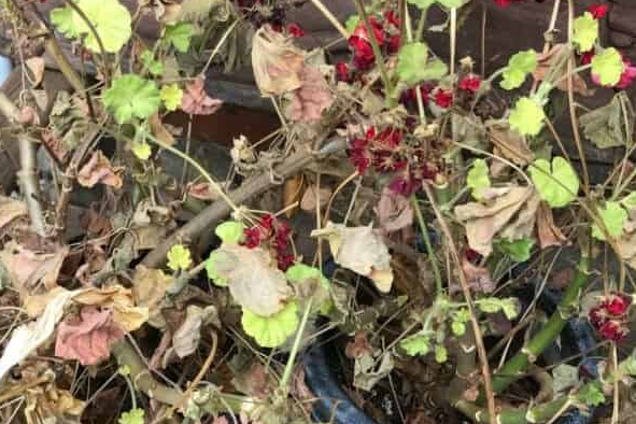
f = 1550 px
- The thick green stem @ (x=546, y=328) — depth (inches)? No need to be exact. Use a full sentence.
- Along the camera's viewing axis, the thick green stem @ (x=546, y=328) is 45 inches out.
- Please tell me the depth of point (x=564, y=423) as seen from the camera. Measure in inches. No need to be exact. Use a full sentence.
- The distance between the camera and point (x=564, y=423) comes out to 45 inches.
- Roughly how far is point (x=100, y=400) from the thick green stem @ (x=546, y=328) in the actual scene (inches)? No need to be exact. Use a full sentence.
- Point (x=100, y=400) and the thick green stem @ (x=546, y=328) sit about 13 inches from each other.
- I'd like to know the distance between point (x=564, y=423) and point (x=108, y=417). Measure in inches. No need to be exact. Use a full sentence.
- The 3D distance between point (x=564, y=423) and point (x=108, y=417) comes to 13 inches.
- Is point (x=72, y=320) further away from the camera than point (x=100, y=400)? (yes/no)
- no
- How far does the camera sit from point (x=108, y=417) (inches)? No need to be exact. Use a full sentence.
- Point (x=108, y=417) lies at roughly 47 inches from the camera.
